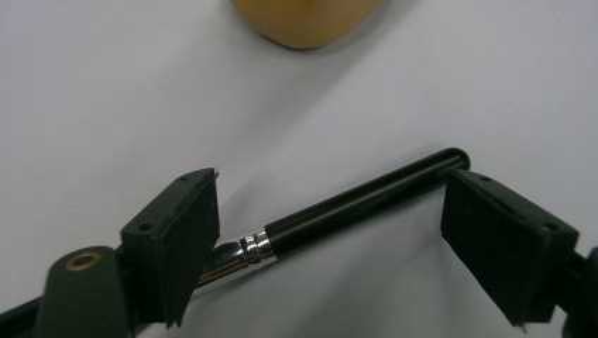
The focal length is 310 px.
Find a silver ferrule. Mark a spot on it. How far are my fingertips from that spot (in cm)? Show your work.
Where the fingertips would meet: at (325, 189), depth ≈ 11.4 cm
Silver ferrule: at (243, 254), depth ≈ 10.0 cm
Forward = object depth - fingertip depth = 10.0 - 11.4 = -1.4 cm
Right of the fingertips ≈ -2.8 cm
Down from the fingertips ≈ 2.0 cm
Distance = √(forward² + right² + down²) = √((-1.4)² + (-2.8)² + 2.0²) = 3.7 cm
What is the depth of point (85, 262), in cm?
6.1
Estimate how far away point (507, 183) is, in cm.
10.9
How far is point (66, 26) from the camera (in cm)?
14.6
